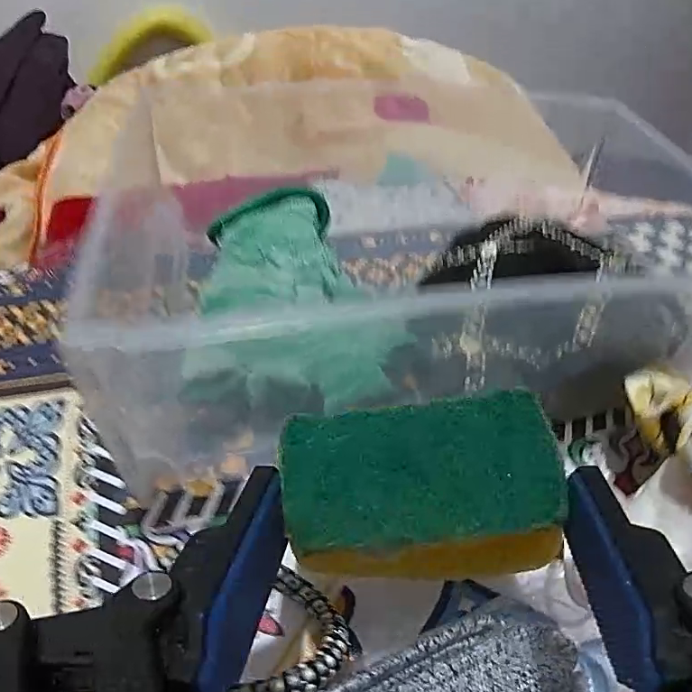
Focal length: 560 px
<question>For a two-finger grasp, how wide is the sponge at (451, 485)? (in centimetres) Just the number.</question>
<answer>3.9</answer>
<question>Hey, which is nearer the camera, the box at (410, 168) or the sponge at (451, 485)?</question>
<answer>sponge</answer>
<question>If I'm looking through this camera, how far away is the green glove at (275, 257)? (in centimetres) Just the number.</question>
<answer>20.3</answer>
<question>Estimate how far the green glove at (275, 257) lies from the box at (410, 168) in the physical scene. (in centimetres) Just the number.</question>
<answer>10.8</answer>
